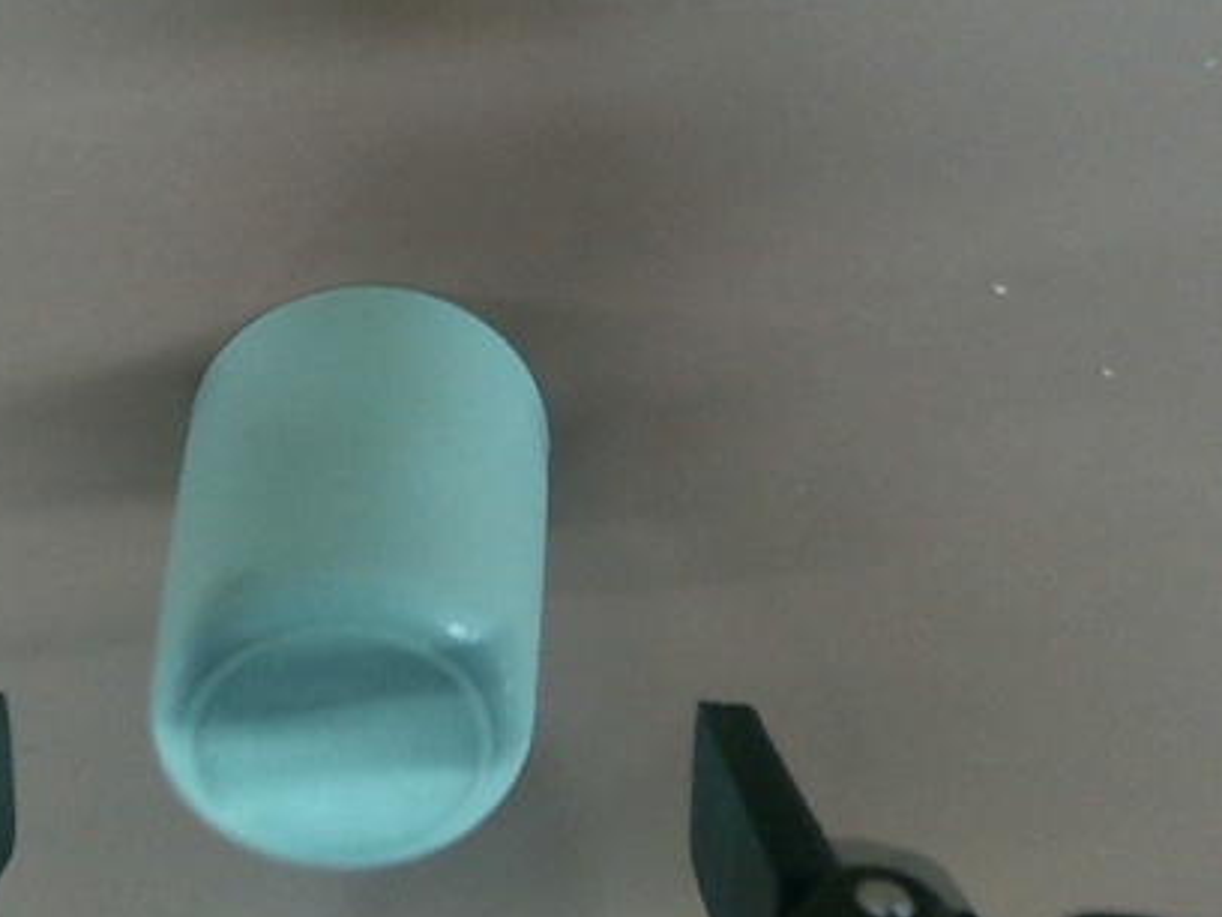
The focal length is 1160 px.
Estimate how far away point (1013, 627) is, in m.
0.263
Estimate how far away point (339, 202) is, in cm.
22.2
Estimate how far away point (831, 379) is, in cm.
23.8
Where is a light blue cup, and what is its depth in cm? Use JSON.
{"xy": [351, 600], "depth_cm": 15.6}
